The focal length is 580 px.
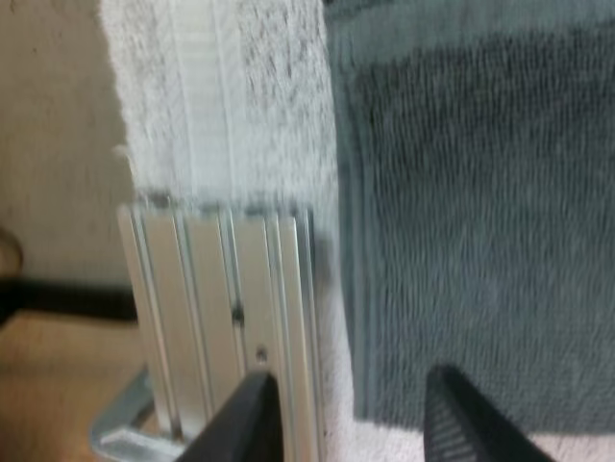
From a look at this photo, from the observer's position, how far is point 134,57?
16.8 centimetres

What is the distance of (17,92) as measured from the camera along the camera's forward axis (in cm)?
18.6

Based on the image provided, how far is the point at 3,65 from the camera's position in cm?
18.1

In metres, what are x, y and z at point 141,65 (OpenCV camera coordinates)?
(-0.051, -0.050, 0.169)

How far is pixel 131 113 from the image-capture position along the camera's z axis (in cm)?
17.8

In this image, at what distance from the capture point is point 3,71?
182mm

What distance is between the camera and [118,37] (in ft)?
0.543

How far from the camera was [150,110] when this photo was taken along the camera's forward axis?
17.6cm

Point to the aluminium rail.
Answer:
[222,308]

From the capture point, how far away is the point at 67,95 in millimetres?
181
